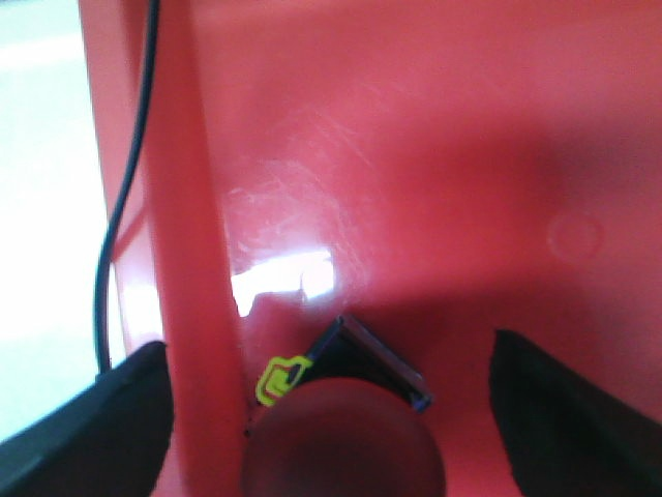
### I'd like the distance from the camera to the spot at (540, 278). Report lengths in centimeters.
Roughly 16.3 centimeters.

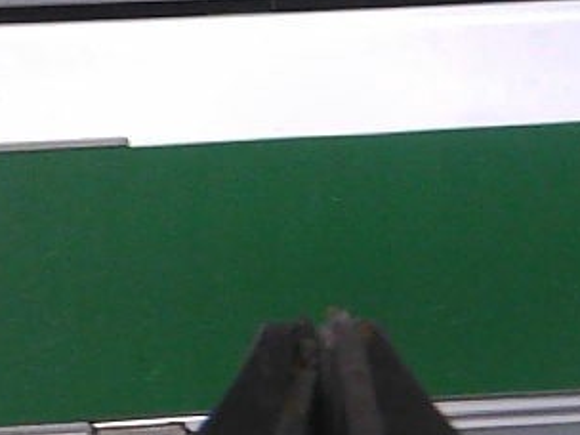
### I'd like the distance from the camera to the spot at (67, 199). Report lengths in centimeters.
Roughly 43.1 centimeters.

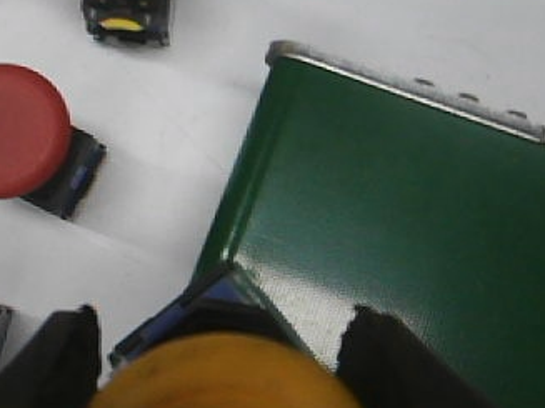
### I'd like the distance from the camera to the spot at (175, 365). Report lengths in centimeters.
Roughly 10.0 centimeters.

